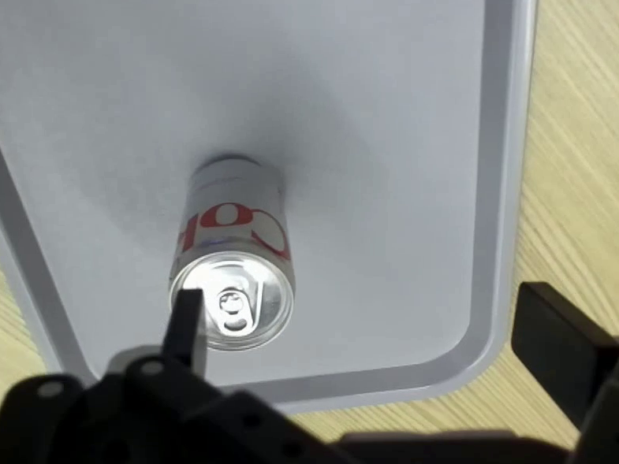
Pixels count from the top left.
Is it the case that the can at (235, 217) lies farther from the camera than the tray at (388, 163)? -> No
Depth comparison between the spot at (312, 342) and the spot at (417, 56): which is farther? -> spot at (312, 342)
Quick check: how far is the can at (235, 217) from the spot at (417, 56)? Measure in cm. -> 13.3
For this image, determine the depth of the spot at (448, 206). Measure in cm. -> 35.3
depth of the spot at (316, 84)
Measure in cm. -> 30.9
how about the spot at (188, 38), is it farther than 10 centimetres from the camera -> Yes
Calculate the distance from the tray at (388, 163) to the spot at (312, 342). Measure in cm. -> 13.7
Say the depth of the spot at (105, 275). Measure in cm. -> 35.4
